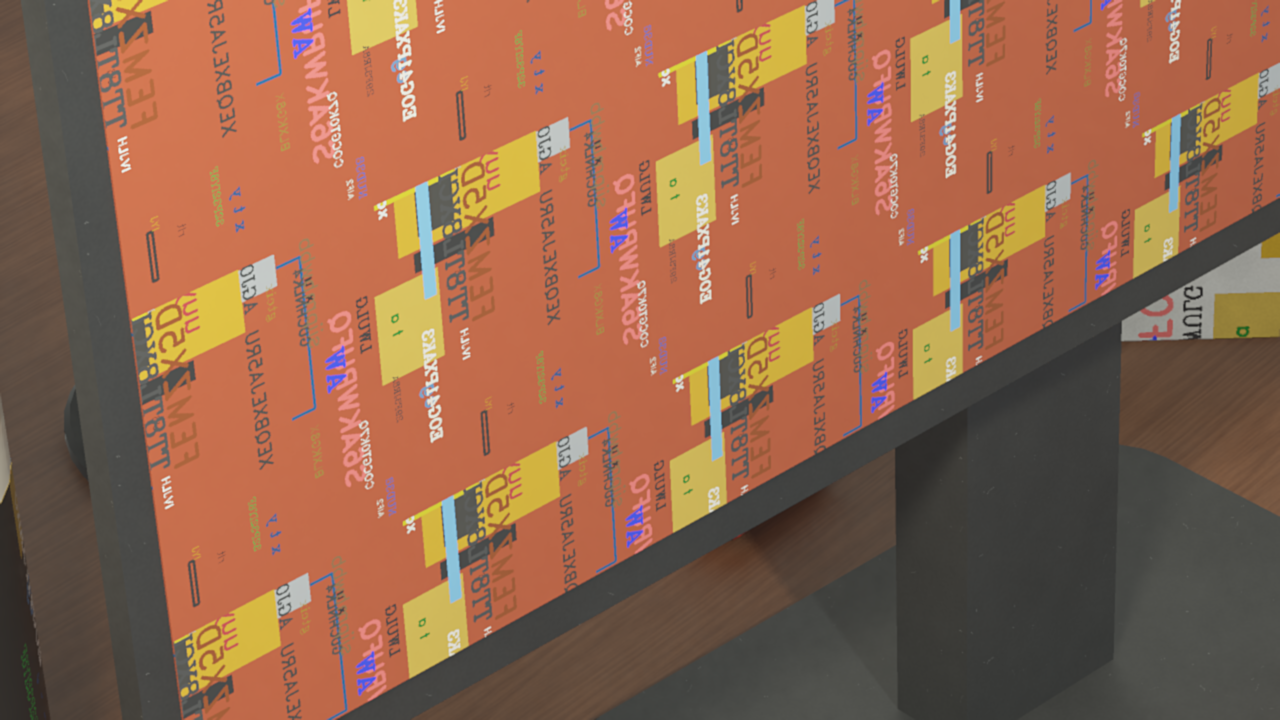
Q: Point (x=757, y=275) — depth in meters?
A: 0.88 metres
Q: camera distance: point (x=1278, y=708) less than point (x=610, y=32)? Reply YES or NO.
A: NO
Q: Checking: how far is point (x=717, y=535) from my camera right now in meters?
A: 0.90 metres
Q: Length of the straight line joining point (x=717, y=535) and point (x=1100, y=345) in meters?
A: 0.14 metres
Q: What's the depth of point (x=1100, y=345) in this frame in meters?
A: 0.99 metres
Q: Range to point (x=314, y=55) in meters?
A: 0.76 metres
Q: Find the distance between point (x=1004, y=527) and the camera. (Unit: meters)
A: 1.00 metres
